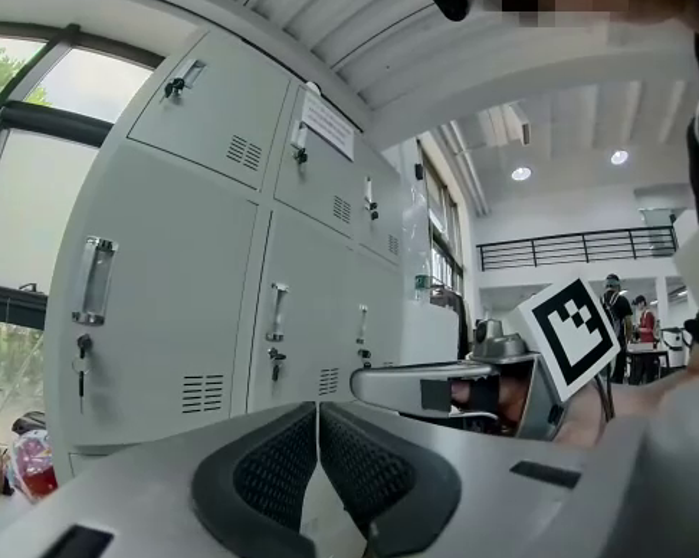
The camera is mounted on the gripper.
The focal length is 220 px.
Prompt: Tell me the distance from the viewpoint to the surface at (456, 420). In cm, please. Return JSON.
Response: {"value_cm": 13.7}

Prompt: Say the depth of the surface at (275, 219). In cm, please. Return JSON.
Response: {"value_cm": 41.4}

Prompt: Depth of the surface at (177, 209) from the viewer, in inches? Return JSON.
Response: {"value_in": 10.2}

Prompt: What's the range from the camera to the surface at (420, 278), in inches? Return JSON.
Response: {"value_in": 36.6}

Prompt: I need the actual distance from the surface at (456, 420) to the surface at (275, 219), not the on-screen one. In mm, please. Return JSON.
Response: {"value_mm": 423}

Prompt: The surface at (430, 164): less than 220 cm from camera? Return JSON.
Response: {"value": false}

